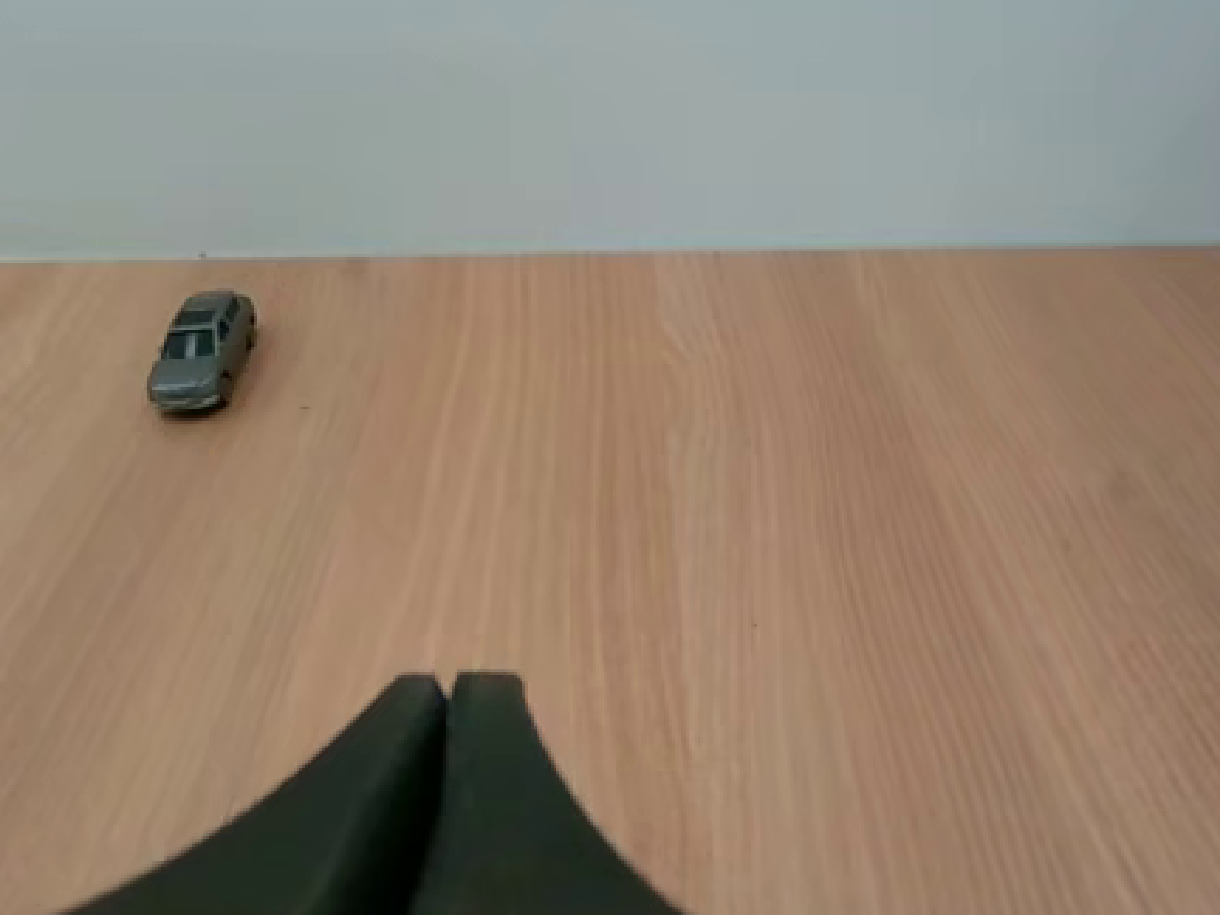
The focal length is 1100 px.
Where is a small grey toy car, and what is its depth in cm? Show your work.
Location: (210, 340)
Opposite edges: (168, 338), (241, 370)
Size in the image = √((241 - 168)² + (370 - 338)²) = 80 px
Actual size ≈ 2.7 cm
Depth = focal length · actual size / size in the image = 1100 · 2.7 / 80 = 37.1 cm
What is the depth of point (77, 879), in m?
0.24
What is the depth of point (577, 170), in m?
0.47
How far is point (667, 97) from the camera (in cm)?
44.8
